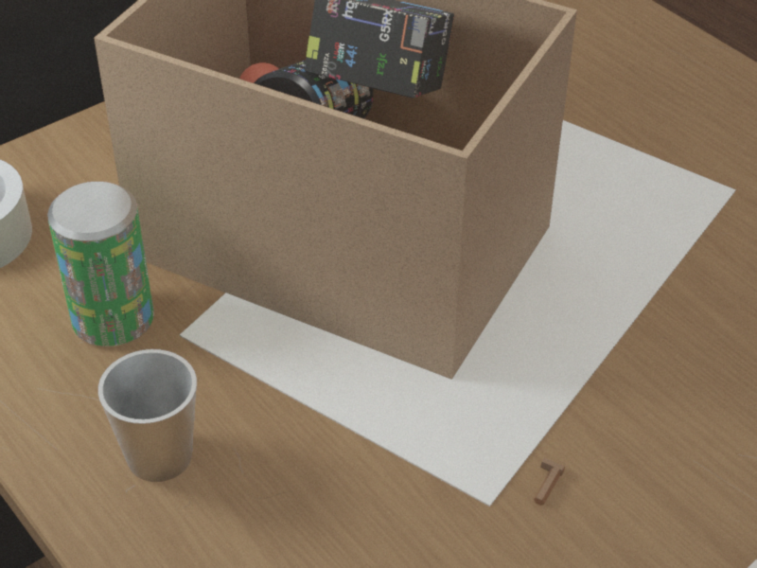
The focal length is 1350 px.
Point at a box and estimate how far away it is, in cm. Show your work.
Pixel: (379, 44)
Opposite edges: (310, 32), (445, 56)
Span in pixels = √((445 - 310)² + (56 - 32)²) = 137 px
Real span ≈ 10.5 cm
Distance = focal length · real span / span in pixels = 1350 · 10.5 / 137 = 103.5 cm
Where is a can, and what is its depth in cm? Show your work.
Pixel: (102, 263)
Opposite edges: (86, 182), (121, 344)
Span in pixels = √((121 - 86)² + (344 - 182)²) = 166 px
Real span ≈ 13.2 cm
Distance = focal length · real span / span in pixels = 1350 · 13.2 / 166 = 107.3 cm
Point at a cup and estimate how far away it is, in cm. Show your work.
Pixel: (149, 398)
Opposite edges: (147, 350), (147, 480)
Span in pixels = 480 - 350 = 130 px
Real span ≈ 9.4 cm
Distance = focal length · real span / span in pixels = 1350 · 9.4 / 130 = 97.6 cm
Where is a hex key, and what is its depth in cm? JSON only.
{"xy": [549, 480], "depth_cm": 96.9}
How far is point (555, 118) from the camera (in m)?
1.068
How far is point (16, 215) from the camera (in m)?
1.124
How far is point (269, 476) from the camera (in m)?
0.979
